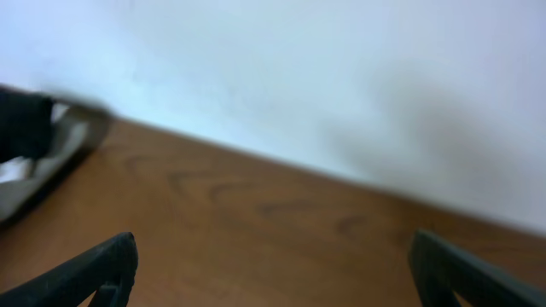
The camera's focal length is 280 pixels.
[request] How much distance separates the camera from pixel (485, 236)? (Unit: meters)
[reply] Roughly 0.446 meters from the viewpoint.
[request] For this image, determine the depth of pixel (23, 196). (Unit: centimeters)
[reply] It's roughly 50.0 centimeters from the lens.
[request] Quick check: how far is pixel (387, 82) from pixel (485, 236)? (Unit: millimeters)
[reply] I'd say 328 millimeters.
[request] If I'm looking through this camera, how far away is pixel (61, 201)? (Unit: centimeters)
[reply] The depth is 55.1 centimeters.
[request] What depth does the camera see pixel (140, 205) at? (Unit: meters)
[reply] 0.533 meters.
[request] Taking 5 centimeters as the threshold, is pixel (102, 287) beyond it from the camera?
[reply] Yes
